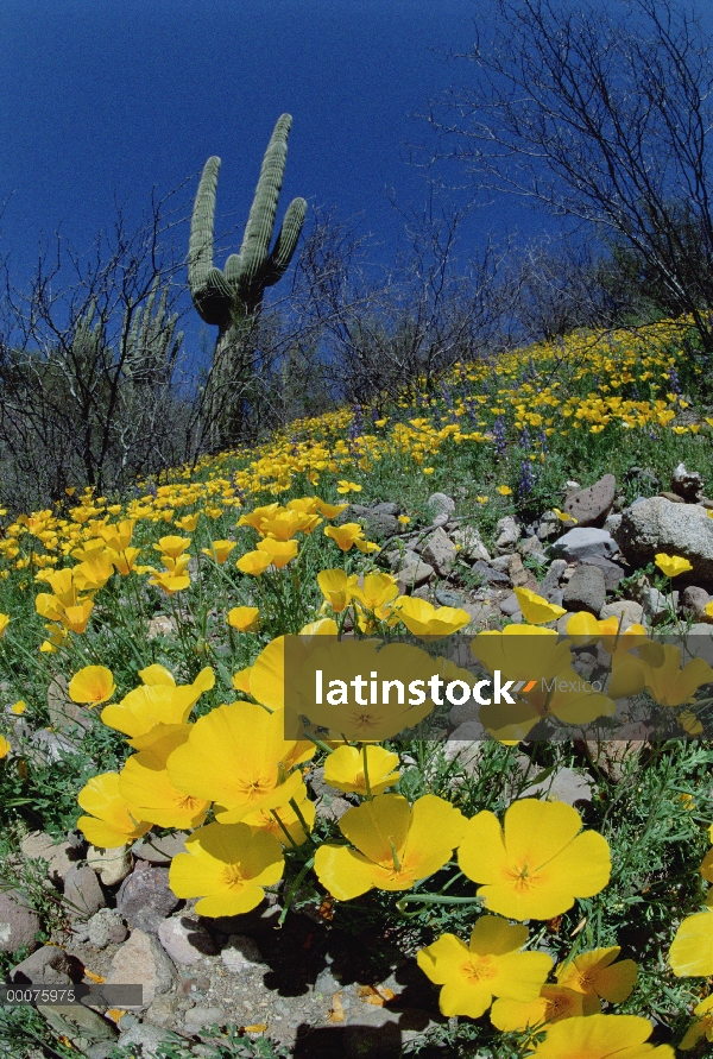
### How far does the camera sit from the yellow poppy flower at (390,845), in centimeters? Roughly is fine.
Approx. 22 centimeters.

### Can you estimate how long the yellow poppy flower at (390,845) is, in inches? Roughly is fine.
Approx. 2 inches.

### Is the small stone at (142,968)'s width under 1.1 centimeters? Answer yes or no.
No.

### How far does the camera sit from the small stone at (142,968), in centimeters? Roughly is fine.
Approx. 26 centimeters.

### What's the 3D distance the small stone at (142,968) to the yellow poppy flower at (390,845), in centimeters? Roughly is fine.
Approx. 11 centimeters.

